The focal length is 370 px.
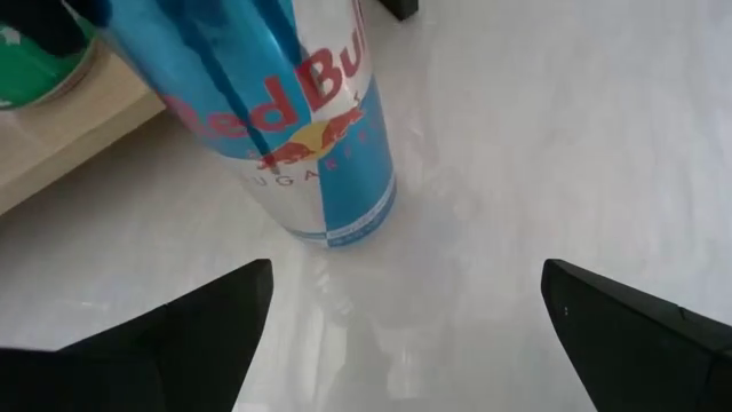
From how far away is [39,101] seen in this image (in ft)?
0.528

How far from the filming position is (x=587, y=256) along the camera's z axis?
5.30 inches

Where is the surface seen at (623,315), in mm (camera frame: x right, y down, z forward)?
(52, 21, 74)

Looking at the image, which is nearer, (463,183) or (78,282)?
(463,183)

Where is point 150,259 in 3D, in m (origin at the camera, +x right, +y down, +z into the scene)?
(-0.104, 0.024, 0.175)

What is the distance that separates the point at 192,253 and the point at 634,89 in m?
0.207

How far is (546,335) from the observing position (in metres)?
0.128

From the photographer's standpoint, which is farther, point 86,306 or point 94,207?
point 94,207

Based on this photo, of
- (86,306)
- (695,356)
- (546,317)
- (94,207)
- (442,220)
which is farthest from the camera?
(94,207)

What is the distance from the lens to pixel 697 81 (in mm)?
150

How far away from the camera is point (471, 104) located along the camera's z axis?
0.168 m

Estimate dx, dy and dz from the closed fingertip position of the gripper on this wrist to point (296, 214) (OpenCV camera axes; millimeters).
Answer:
(-34, -17, 12)

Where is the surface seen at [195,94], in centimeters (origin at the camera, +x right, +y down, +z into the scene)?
(-3.6, -2.4, 7.6)

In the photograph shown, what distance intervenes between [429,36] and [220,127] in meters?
0.141

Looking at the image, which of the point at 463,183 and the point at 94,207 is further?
the point at 94,207

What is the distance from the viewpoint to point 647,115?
0.489 ft

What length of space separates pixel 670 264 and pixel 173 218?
8.24 inches

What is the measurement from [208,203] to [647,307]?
17.3 cm

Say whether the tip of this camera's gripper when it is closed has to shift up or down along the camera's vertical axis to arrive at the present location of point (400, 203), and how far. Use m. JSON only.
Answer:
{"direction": "up", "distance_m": 0.022}

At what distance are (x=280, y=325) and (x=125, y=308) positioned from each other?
0.078 metres

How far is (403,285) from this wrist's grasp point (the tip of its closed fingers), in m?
0.037

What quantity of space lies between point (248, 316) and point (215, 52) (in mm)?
60

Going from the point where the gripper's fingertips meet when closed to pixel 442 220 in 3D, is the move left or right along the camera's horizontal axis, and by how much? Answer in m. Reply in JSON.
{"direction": "right", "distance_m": 0.020}

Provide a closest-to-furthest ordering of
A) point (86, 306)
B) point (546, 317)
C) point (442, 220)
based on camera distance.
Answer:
1. point (546, 317)
2. point (442, 220)
3. point (86, 306)

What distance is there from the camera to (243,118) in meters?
0.083

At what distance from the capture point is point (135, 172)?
0.198 metres

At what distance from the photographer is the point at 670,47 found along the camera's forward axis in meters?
0.158
